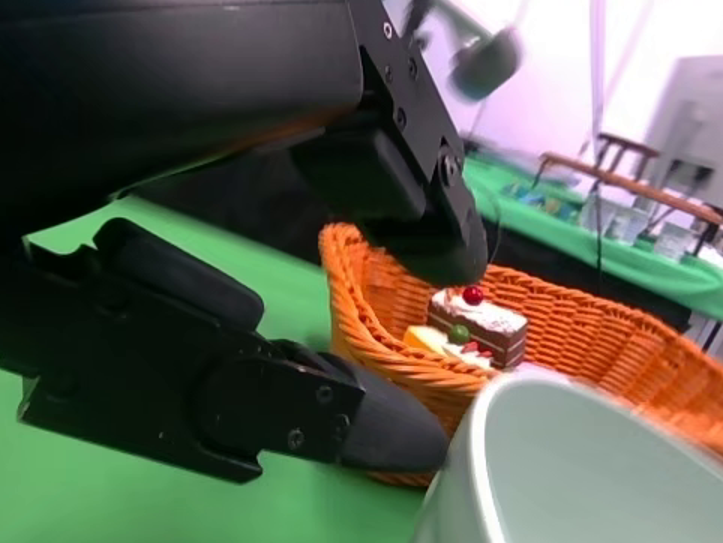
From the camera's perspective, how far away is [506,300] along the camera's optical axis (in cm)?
43.6

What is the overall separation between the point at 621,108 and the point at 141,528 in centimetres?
223.8

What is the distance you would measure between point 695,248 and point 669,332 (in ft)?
2.316

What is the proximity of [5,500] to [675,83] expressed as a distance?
1.848 meters

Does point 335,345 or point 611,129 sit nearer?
point 335,345

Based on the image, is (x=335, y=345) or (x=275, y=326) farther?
(x=275, y=326)

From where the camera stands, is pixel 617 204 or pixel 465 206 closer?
pixel 465 206

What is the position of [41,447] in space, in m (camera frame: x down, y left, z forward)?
(0.073, 0.133, 0.245)

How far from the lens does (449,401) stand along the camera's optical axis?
0.258m

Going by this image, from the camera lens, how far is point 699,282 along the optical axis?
0.958 metres

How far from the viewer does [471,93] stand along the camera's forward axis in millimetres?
1632

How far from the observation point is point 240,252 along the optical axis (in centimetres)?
53.3

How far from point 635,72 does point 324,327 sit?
6.688 feet

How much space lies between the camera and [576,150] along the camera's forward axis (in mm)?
2160

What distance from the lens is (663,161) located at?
157.5 centimetres

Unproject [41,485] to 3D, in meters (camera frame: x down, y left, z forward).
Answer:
(0.083, 0.124, 0.228)

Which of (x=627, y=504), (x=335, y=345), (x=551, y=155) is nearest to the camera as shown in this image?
(x=627, y=504)

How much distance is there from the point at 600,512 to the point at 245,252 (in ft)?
1.280

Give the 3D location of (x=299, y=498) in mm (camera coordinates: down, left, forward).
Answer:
(104, 28, 269)

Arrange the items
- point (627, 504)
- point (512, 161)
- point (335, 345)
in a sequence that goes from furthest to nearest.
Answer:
1. point (512, 161)
2. point (335, 345)
3. point (627, 504)

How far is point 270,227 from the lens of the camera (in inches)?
35.95

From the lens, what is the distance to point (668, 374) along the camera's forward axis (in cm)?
43.4

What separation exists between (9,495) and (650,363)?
16.65 inches
